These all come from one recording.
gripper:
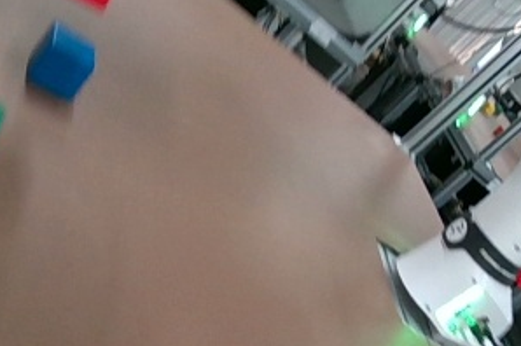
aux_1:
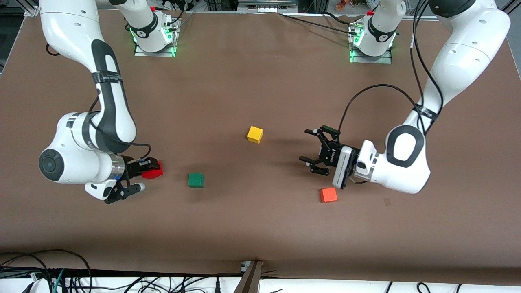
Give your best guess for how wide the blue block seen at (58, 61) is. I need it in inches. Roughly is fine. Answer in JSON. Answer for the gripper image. {"estimate_in": 2}
